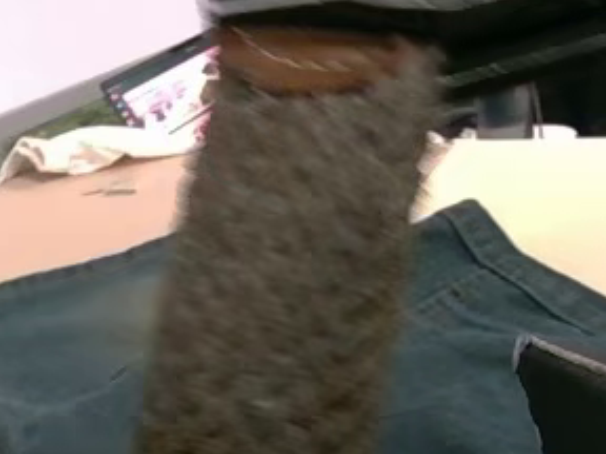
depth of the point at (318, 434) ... 9.4cm
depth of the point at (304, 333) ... 9.7cm
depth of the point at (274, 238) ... 10.1cm
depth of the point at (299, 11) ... 10.1cm
